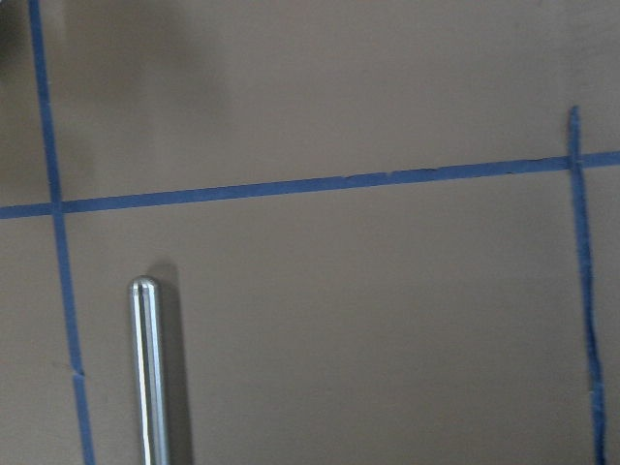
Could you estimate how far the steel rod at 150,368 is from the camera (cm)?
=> Roughly 34.9 cm.
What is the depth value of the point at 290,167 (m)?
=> That's 0.344 m.
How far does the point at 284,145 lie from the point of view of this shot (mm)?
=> Depth: 343 mm.
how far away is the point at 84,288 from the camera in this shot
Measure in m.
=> Around 0.365 m.
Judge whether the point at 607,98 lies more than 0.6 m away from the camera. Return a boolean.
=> False
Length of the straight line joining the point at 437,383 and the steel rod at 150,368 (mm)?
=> Roughly 219 mm.
